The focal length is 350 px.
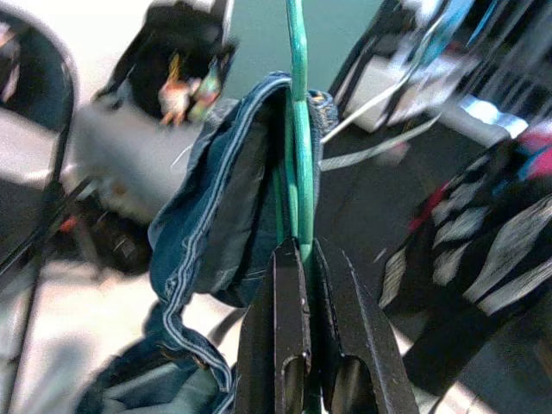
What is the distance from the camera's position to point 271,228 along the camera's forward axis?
0.150 meters

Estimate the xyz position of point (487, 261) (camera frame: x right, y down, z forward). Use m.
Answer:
(0.286, 0.081, 0.470)

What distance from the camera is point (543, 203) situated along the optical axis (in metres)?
0.414

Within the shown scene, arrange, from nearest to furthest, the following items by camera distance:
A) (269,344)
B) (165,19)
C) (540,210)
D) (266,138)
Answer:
1. (269,344)
2. (266,138)
3. (540,210)
4. (165,19)

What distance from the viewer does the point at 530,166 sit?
18.10 inches

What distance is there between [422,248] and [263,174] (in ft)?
1.779

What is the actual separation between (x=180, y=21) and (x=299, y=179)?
1023mm

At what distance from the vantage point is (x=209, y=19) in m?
0.974

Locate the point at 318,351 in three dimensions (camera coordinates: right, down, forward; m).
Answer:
(0.009, 0.032, 0.074)

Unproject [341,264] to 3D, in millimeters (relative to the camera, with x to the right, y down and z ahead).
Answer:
(16, 15, 86)

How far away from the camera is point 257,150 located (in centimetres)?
13.6

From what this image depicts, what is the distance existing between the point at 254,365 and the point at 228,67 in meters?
1.085

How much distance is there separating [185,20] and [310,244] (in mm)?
1033

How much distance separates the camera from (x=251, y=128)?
5.07 inches

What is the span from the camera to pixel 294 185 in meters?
0.105

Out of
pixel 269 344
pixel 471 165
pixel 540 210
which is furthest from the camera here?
pixel 471 165

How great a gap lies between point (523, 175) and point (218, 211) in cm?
47.0

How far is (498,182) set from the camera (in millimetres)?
495

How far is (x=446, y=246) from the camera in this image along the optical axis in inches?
21.48

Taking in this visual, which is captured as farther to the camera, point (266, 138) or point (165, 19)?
point (165, 19)

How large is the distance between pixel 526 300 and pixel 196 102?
35.41 inches

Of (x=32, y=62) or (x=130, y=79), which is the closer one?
(x=32, y=62)

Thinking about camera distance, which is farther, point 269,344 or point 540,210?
point 540,210
